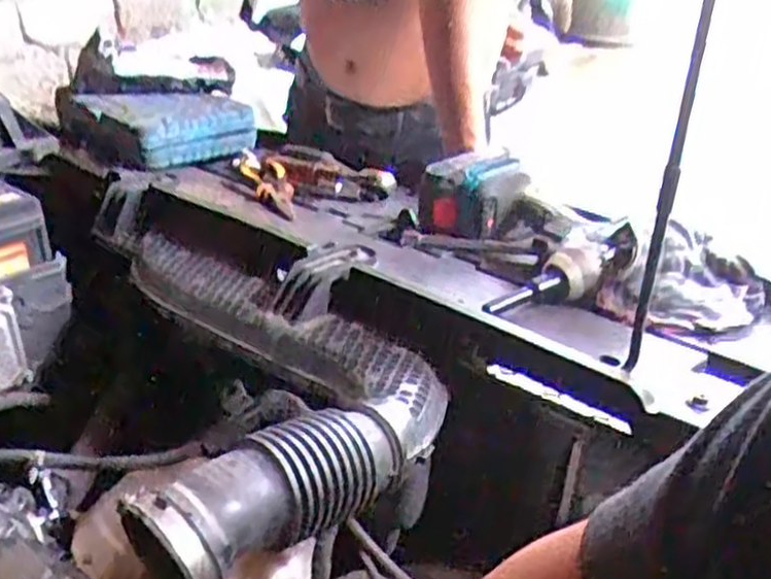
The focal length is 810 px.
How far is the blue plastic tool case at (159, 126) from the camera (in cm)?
106.0
